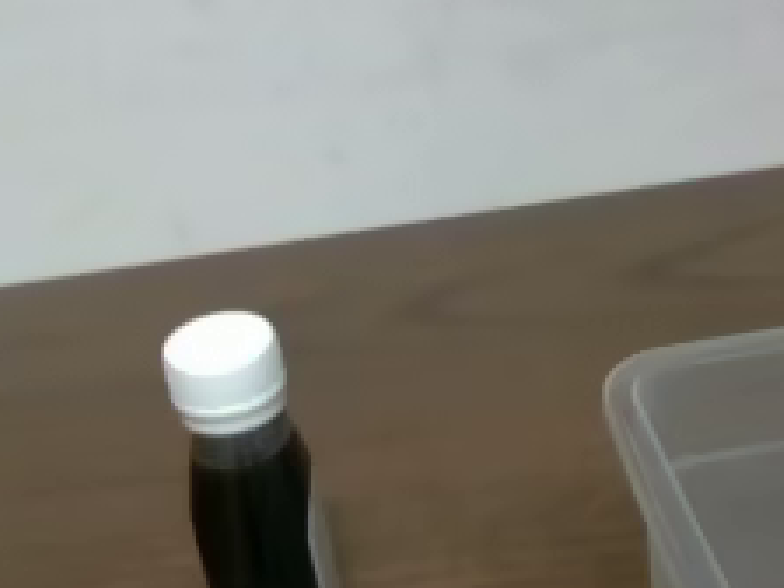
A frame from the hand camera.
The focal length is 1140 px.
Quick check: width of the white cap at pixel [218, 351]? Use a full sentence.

The real width of the white cap at pixel [218, 351] is roughly 3.0 cm.

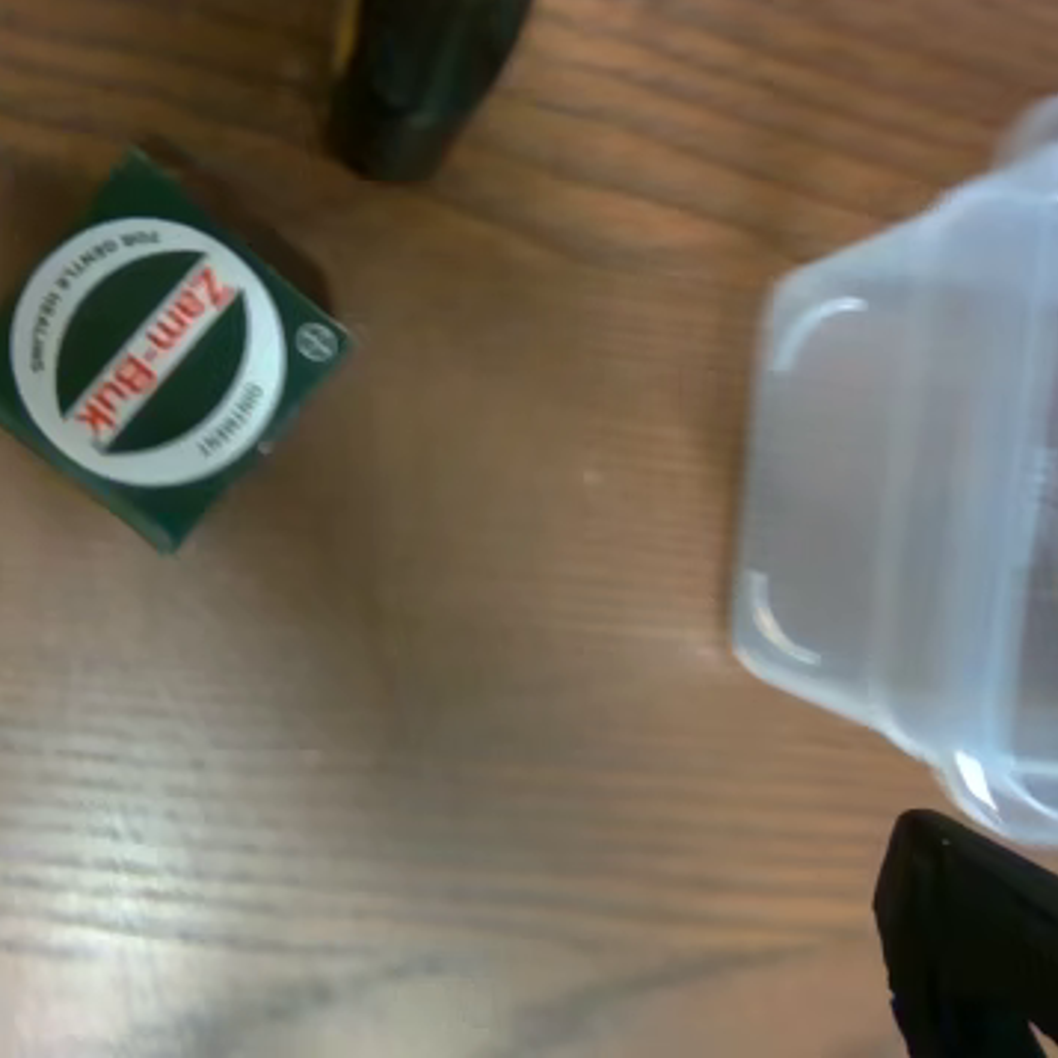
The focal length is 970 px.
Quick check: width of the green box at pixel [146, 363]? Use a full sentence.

The real width of the green box at pixel [146, 363] is roughly 5.9 cm.

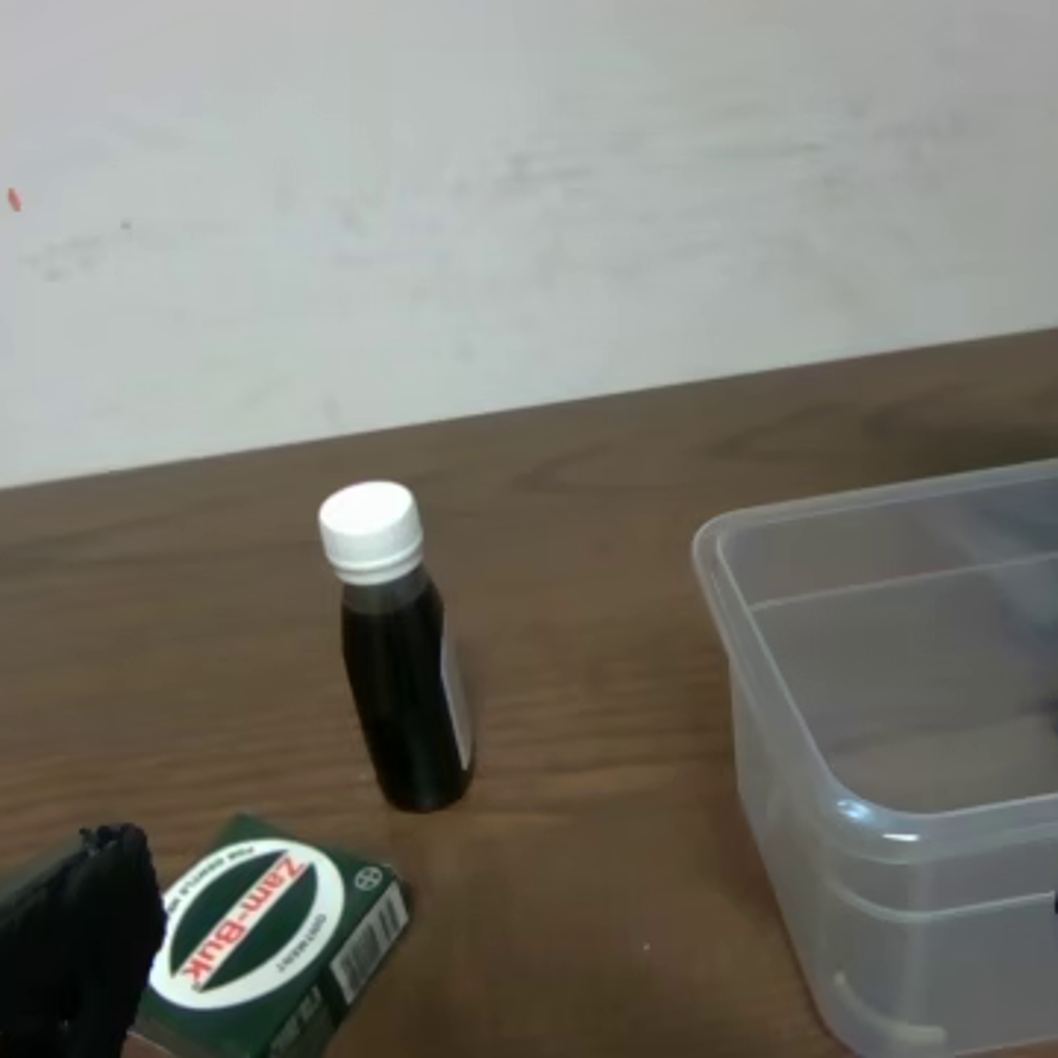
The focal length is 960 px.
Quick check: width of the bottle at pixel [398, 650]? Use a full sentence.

The real width of the bottle at pixel [398, 650] is roughly 3.3 cm.

